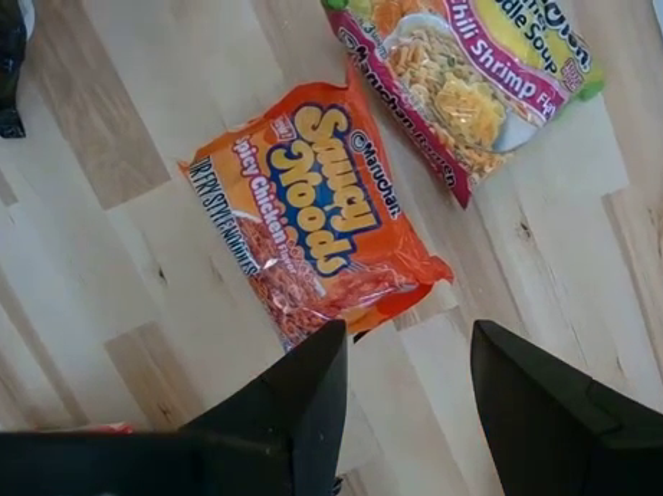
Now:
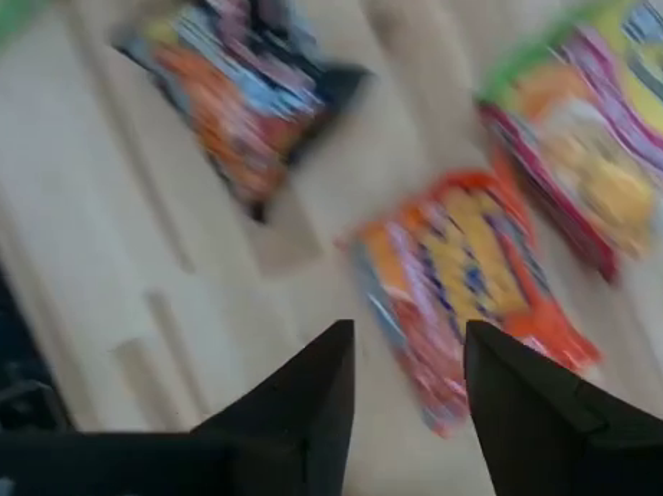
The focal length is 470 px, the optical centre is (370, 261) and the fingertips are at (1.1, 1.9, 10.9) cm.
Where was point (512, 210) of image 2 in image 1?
[364, 127]
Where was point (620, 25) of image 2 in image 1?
out of view
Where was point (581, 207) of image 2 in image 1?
[432, 124]
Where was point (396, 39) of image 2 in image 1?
out of view
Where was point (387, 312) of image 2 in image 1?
[236, 236]
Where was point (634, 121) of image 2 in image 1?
[482, 36]
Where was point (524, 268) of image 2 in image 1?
[375, 186]
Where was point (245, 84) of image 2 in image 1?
out of view
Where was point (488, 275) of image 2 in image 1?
[338, 193]
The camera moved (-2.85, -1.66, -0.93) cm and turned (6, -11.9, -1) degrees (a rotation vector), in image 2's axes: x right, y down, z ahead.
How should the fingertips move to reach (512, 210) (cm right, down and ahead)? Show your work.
Match in image 1: (364, 127)
Lens distortion: small
Without the rotation = (364, 127) rotated by (-6, 11.9, 1) degrees = (464, 178)
Shift in x = 464 − 512 = -48 px
Pixels from centre = 464 − 370 = 94 px
Depth = (focal length × move right − pixels from centre × move ahead) / shift = (470 × (-2.85) − 94 × (-0.93)) / (-48) = (-1339.5 − (-87.42)) / (-48) = -1252.08 / (-48) = 26.1 cm
Right of the camera = (x − centre x) × depth / focal length = (512 − 370) × 26.1 / 470 = 7.9 cm
Down from the camera = (y − centre y) × depth / focal length = (210 − 261) × 26.1 / 470 = -2.8 cm
Offset = (right, down, depth) − fingertips = (7.9, -2.8, 26.1) − (1.1, 1.9, 10.9) = (6.8, -4.7, 15.2) cm
Would the fingertips close on that exact spot? no
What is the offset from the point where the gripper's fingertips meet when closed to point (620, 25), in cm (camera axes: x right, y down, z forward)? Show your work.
Match in image 1: out of view, so can't triangulate
Depth by eye ≈ 24.3 cm
Right of the camera ≈ 13.1 cm
Down from the camera ≈ -12.4 cm
Offset = (right, down, depth) − fingertips = (13.1, -12.4, 24.3) − (1.1, 1.9, 10.9) = (12.0, -14.3, 13.4) cm
Would the fingertips close on that exact spot? no
